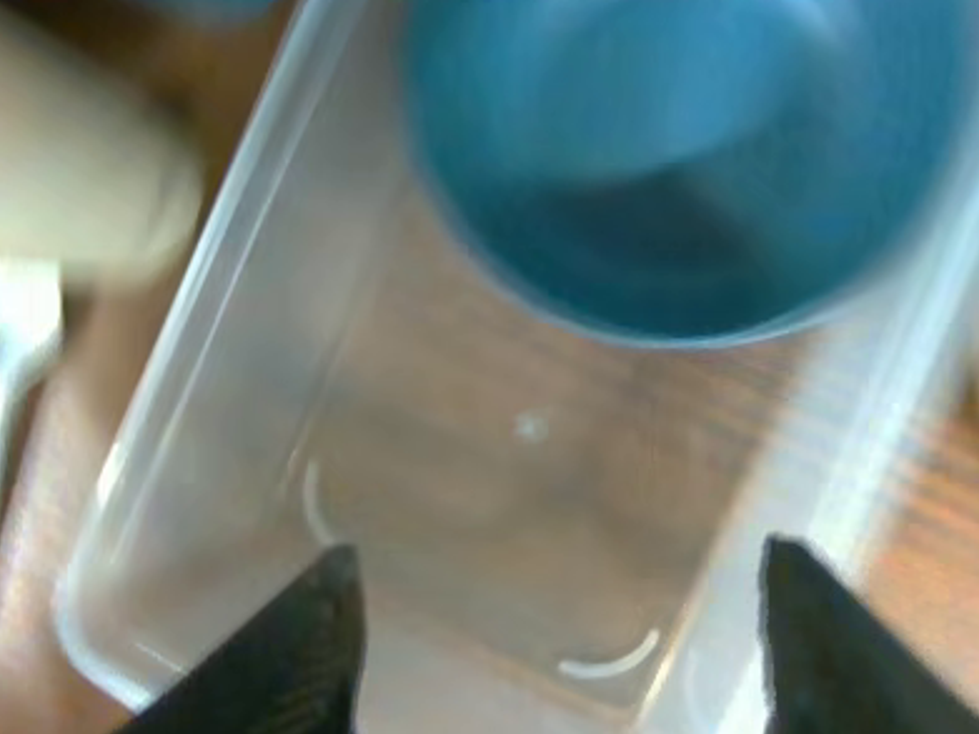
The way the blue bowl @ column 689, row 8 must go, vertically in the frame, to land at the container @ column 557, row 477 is down.
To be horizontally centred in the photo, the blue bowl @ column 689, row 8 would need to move left.
